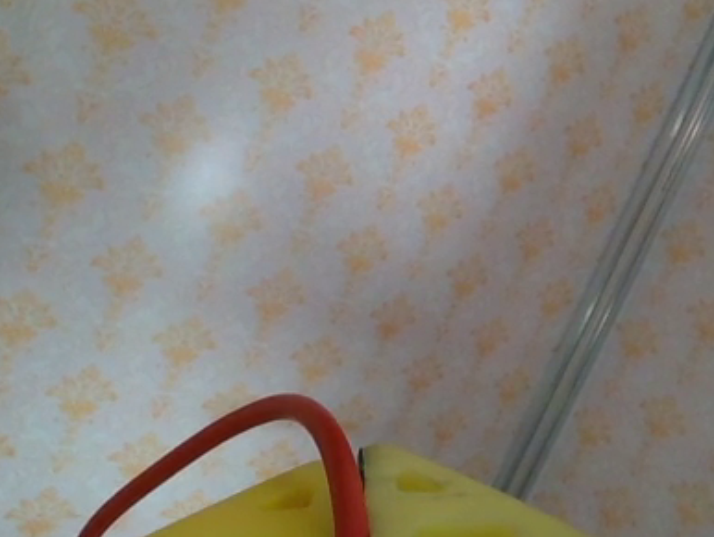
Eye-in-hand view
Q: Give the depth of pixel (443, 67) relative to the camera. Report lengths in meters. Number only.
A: 0.668
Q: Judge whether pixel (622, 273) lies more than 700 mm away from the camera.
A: yes
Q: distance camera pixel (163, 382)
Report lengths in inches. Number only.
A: 26.1
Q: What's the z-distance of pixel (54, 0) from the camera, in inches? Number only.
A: 19.4
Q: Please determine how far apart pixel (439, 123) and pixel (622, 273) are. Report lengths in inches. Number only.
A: 12.9
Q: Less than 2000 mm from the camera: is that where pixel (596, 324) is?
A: yes
